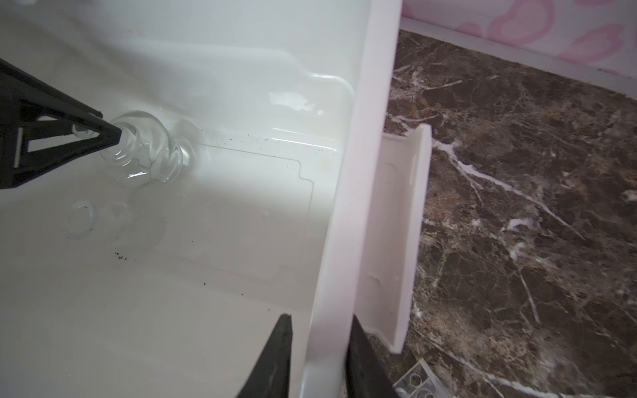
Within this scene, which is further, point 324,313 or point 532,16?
point 532,16

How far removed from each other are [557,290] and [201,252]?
37.2 centimetres

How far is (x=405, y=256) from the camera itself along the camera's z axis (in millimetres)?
94

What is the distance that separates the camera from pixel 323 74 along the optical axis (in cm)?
16.4

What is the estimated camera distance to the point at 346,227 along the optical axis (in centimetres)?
8.0

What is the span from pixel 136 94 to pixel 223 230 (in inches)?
6.88

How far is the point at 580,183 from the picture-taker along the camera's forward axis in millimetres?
226

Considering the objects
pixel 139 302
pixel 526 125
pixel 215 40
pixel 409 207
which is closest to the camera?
pixel 409 207

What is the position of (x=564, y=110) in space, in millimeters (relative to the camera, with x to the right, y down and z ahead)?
(269, -91, 241)

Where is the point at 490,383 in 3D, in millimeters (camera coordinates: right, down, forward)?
(162, 160, 207)

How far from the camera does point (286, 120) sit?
24.2cm

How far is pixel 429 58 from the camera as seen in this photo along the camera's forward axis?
27.3cm

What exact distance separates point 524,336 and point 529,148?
0.178 m

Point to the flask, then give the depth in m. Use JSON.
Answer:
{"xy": [148, 155], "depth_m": 0.232}

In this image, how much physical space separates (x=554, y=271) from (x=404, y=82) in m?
0.241

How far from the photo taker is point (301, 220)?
0.839ft

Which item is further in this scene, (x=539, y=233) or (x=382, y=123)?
(x=539, y=233)

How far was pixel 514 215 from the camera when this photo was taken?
22.9 cm
